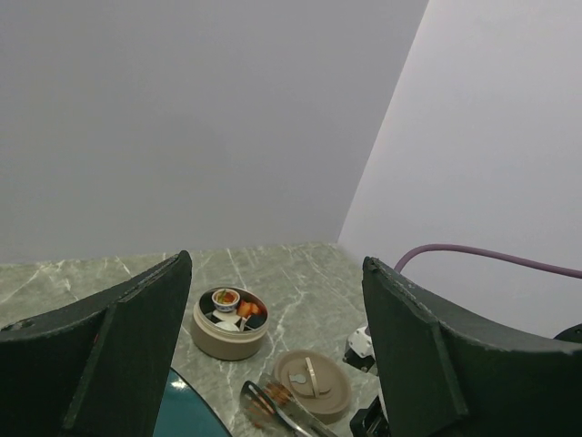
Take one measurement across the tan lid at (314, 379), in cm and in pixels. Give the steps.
True size ≈ 11.5 cm
Edge pixels: (287, 352), (345, 411)
Size in pixels = √((345 - 287)² + (411 - 352)²) = 83 px
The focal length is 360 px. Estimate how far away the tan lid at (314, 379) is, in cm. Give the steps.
Depth = focal length × true size / size in pixels = 360 × 11.5 / 83 = 49.9 cm
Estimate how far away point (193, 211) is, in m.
0.731
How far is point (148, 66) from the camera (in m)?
0.562
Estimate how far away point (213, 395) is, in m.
0.453
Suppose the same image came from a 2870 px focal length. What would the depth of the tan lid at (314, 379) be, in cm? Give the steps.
Depth = focal length × true size / size in pixels = 2870 × 11.5 / 83 = 397.7 cm
